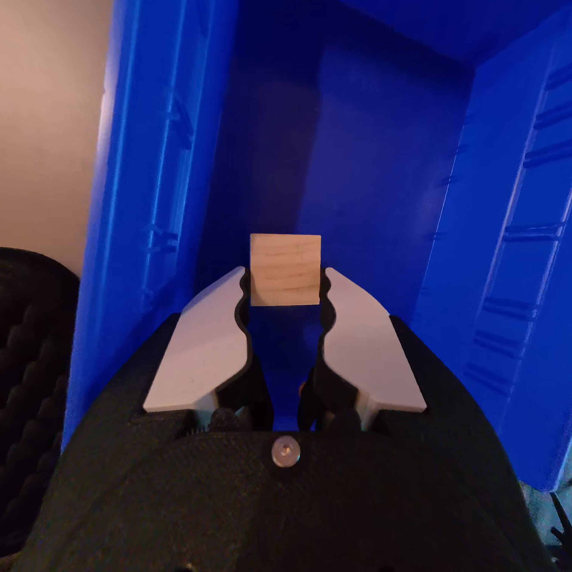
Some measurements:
am i right that the blue bin at (371, 155) is further from camera than point (558, 208)
Answer yes or no. Answer: Yes.
Can you tell me which is farther away, point (555, 432) or point (149, 270)? Answer: That's point (555, 432).
Tell me the distance from the camera to the plain wooden cube at (285, 270). Answer: Looks like 13.0 centimeters.
Depth reading at point (399, 529)? Answer: That's 4.0 centimeters.
distance the plain wooden cube at (285, 270) and the blue bin at (371, 155) Answer: 12.1 centimeters
Checking: how far is point (368, 273) from my camera right now? Answer: The depth is 19.2 centimeters.
Report the depth value at point (311, 138). Answer: Roughly 16.8 centimeters.
